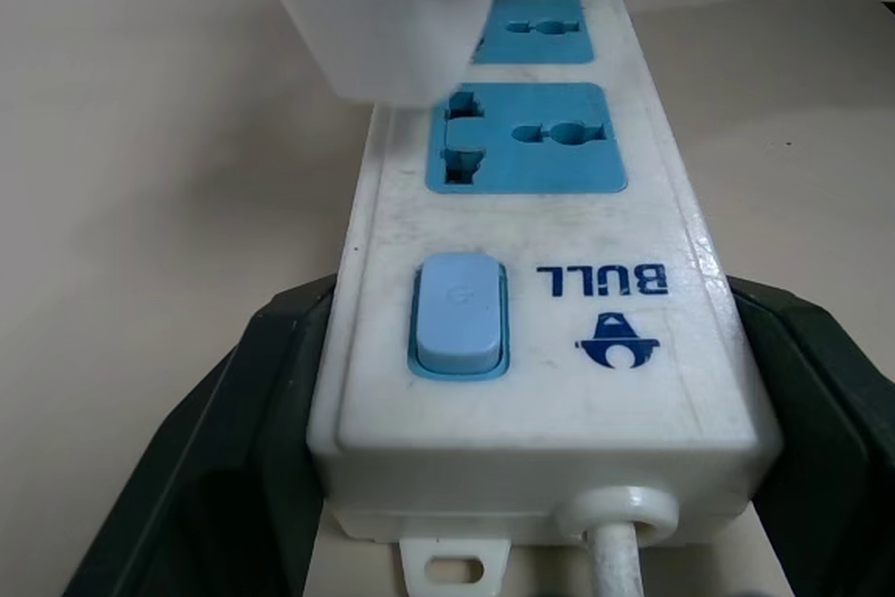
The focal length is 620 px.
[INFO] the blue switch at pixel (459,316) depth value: 8 centimetres.
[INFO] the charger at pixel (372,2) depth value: 7 centimetres.
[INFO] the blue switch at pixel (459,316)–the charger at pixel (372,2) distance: 4 centimetres.
